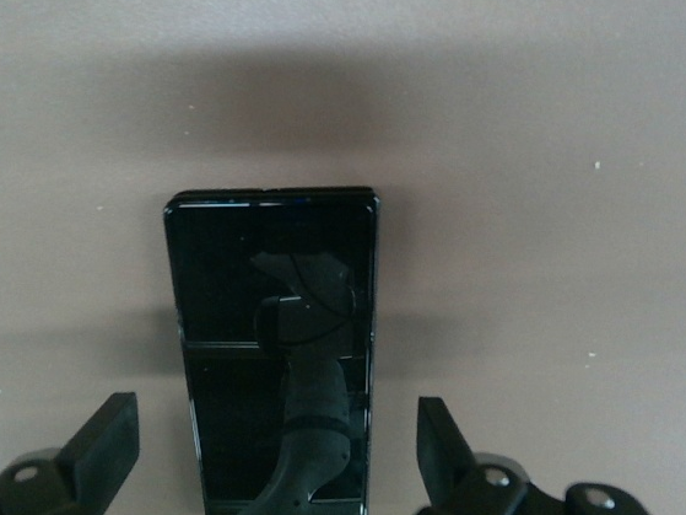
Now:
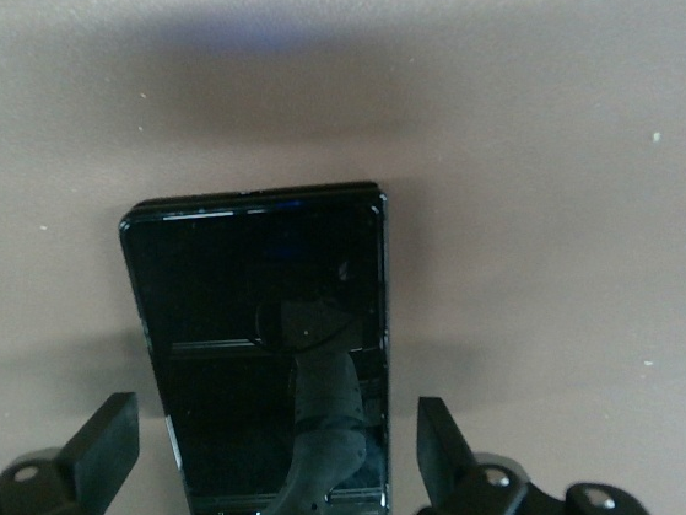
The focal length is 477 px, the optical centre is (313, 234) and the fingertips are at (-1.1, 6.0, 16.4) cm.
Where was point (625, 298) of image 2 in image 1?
[572, 297]
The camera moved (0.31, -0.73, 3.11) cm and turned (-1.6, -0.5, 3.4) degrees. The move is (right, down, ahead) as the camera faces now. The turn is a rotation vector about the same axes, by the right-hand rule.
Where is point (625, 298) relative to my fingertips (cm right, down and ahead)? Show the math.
Same point in image 1: (572, 297)
Lens distortion: small
Without the rotation = (572, 297) rotated by (1.6, 0.5, -3.4) degrees = (580, 268)
Disparity in x = 580 - 625 = -45 px
Pixels from centre = 580 - 313 = 267 px
Depth = (focal length * move right - pixels from centre * move ahead) / disparity = (477 * 0.31 - 267 * 3.11) / (-45) = (147.87 - 830.37) / (-45) = -682.5 / (-45) = 15.2 cm
Right of the camera ≈ 10.1 cm
Down from the camera ≈ 2.1 cm
From the fingertips = (right, down, depth) - fingertips = (10.1, 2.1, 15.2) - (-1.1, 6.0, 16.4) = (11.2, -3.9, -1.2) cm
Between the fingers? no
